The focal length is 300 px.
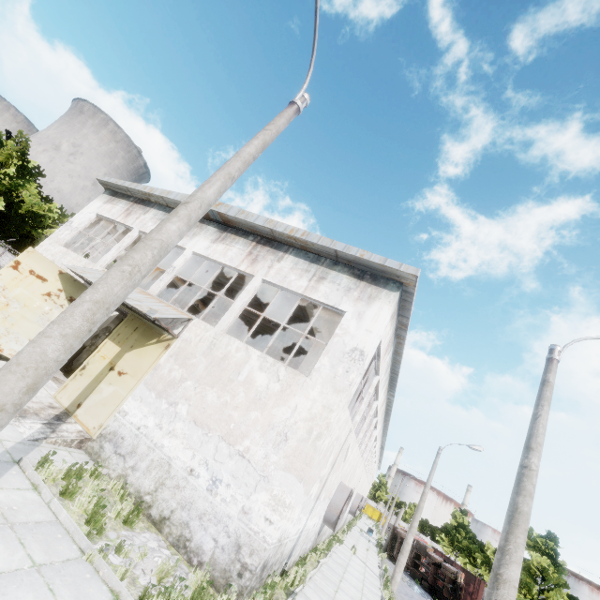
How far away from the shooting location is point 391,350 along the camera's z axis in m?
14.1

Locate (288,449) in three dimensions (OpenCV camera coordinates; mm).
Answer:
(-324, 4139, 8305)

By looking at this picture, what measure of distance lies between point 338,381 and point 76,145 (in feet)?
309

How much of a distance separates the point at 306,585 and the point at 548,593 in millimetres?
31392

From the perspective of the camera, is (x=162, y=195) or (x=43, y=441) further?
(x=162, y=195)

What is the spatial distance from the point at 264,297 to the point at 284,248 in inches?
298

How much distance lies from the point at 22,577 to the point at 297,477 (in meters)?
5.35

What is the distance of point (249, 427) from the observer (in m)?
8.84

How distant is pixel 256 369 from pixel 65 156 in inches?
3560

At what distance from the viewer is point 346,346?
9648 millimetres

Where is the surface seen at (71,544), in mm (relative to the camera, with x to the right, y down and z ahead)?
(-4233, 4528, 5562)

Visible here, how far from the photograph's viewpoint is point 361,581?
15.6m

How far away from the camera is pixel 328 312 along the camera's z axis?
631 inches

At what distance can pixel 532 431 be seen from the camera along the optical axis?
6824 millimetres

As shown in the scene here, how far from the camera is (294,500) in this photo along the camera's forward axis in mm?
7836

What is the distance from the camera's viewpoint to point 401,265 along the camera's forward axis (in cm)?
1019

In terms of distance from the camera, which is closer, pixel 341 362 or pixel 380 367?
pixel 341 362

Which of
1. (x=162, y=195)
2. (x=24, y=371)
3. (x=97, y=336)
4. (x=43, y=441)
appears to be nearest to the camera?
(x=24, y=371)

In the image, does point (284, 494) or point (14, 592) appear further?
point (284, 494)

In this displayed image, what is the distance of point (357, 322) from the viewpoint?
1003 centimetres

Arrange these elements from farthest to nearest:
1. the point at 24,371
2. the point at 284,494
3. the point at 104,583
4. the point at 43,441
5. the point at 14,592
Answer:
the point at 43,441 > the point at 284,494 > the point at 104,583 > the point at 14,592 > the point at 24,371

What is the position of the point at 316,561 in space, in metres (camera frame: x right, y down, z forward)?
(0.75, 11.96, 13.74)

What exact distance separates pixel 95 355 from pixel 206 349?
462 cm
